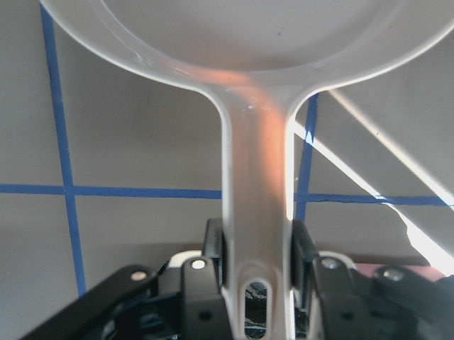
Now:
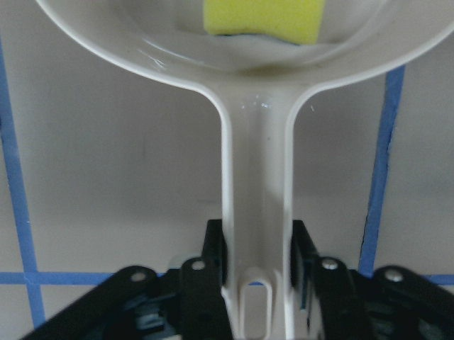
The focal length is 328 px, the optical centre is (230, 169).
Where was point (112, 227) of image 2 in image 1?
[126, 155]
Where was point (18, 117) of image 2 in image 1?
[62, 74]
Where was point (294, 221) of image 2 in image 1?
on the gripper
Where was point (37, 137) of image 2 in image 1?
[75, 89]
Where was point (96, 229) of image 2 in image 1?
[115, 156]
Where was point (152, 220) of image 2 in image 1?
[155, 151]
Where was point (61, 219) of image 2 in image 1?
[91, 149]
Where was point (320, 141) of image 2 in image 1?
hidden
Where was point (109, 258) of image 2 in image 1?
[124, 178]
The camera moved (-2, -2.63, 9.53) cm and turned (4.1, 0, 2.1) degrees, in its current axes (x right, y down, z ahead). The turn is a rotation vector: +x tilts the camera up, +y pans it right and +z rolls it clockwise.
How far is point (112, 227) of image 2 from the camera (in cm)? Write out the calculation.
Match in image 1: (126, 155)
Lens distortion: small
Without the rotation = (126, 155) rotated by (-4.1, 0, -2.1) degrees = (126, 182)
Disparity in y = 182 − 227 = -45 px
Pixels from centre = 182 − 169 = 13 px
Depth = (focal length × move down − pixels from centre × move ahead) / disparity = (328 × (-2.63) − 13 × 9.53) / (-45) = (-862.64 − 123.89) / (-45) = -986.53 / (-45) = 21.9 cm
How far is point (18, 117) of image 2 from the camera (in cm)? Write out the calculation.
Match in image 1: (62, 74)
Lens distortion: small
Without the rotation = (62, 74) rotated by (-4.1, 0, -2.1) degrees = (62, 105)
Disparity in x = 62 − 18 = 44 px
Pixels from centre = 62 − 230 = -168 px
Depth = (focal length × move right − pixels from centre × move ahead) / disparity = (328 × (-2) − (-168) × 9.53) / 44 = (-656 − (-1601.04)) / 44 = 945.04 / 44 = 21.5 cm
